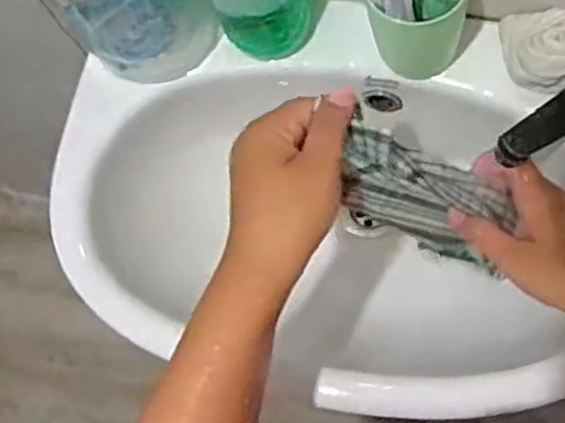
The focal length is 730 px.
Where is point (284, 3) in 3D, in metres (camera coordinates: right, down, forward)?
(0.005, -0.145, 0.504)

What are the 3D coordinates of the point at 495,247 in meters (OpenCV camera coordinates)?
(0.139, 0.023, 0.453)

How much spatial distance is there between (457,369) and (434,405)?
0.083m

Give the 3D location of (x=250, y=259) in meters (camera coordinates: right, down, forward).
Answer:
(-0.013, 0.023, 0.373)

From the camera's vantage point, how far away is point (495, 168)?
18.59 inches

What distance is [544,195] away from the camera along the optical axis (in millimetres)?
446

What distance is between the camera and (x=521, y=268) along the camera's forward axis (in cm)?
44.4

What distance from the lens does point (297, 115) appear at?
399mm

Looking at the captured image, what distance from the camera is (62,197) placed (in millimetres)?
553

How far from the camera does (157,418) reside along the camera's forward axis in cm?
36.1

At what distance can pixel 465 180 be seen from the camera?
0.462m

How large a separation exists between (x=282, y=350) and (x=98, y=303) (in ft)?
2.502

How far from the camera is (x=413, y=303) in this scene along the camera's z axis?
564 millimetres

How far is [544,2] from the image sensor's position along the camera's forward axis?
0.500 m

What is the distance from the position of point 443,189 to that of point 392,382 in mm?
139
